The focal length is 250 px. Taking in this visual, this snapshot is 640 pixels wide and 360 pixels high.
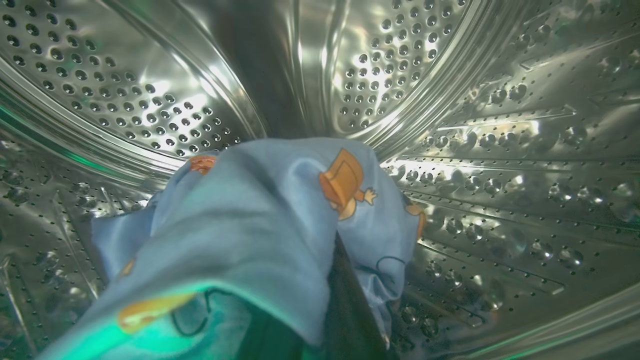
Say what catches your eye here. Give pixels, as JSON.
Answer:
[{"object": "clothes", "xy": [250, 225]}]

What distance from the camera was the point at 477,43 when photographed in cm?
20.9

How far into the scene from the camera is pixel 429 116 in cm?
24.9

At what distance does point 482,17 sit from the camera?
199 millimetres

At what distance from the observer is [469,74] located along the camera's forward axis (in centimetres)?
22.1
